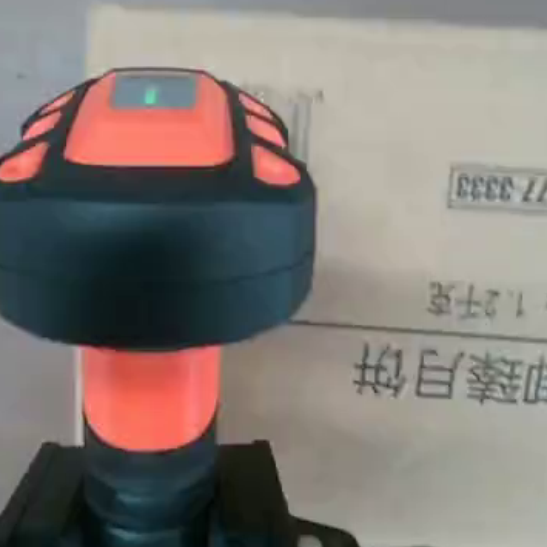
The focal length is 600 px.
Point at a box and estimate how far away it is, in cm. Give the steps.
Position in the image: (406, 293)
Opposite edges: (373, 542), (399, 25)
Span in pixels = sqrt((399 - 373)^2 + (542 - 25)^2) = 518 px
Actual span ≈ 18.7 cm
Distance from the camera = focal length * actual span / span in pixels = 600 * 18.7 / 518 = 21.7 cm
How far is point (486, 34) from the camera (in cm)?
19.6
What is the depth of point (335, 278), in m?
0.210
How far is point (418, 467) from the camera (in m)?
0.220
